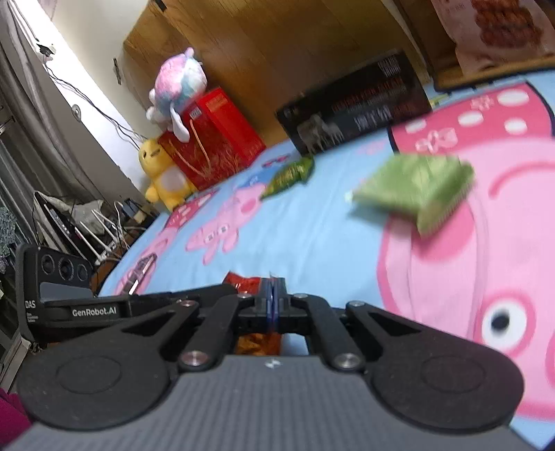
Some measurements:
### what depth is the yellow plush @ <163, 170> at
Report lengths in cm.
65.7 cm.

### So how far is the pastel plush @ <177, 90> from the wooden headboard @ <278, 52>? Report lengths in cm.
22.3 cm.

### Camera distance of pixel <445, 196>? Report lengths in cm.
12.8 cm.

